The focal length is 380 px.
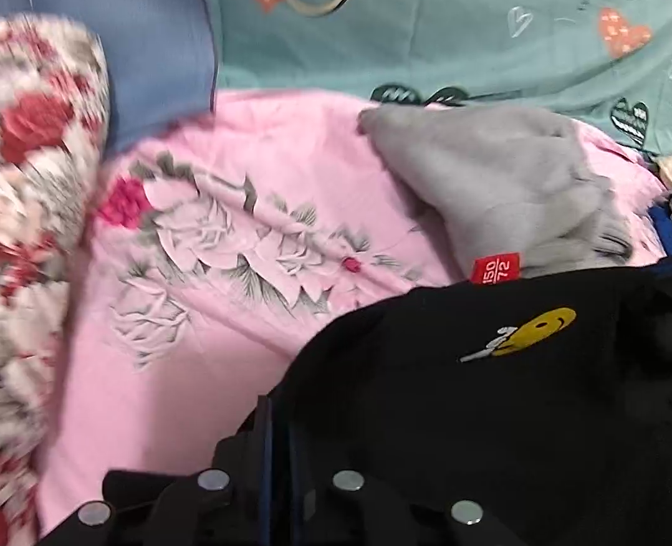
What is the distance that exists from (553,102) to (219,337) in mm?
627

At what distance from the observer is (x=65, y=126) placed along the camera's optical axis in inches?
8.46

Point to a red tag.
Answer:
[496, 269]

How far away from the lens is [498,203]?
273 millimetres

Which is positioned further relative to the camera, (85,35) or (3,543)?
(85,35)

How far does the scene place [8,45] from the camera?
0.584 ft

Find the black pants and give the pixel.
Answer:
(513, 411)

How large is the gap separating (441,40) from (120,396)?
21.03 inches

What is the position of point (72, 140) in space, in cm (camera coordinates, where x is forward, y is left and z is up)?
(22.1, 18.8, 10.4)

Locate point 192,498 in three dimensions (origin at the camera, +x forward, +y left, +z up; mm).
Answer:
(63, 27, -45)

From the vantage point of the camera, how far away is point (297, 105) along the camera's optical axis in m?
0.394

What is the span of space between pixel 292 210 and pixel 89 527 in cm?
28.5

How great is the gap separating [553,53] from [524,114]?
277 millimetres

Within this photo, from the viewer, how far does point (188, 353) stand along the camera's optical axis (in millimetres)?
220

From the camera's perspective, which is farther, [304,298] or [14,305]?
[304,298]

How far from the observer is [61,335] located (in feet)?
0.637

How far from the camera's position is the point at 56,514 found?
13.0 centimetres

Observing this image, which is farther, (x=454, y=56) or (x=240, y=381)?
(x=454, y=56)

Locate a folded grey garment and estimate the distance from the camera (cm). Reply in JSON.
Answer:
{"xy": [495, 187], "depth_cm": 28.6}

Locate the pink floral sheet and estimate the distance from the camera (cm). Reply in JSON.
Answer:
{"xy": [214, 311], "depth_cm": 24.1}

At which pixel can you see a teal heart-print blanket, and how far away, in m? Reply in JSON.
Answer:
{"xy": [464, 6], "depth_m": 0.397}

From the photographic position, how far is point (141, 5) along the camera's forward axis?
0.909 ft
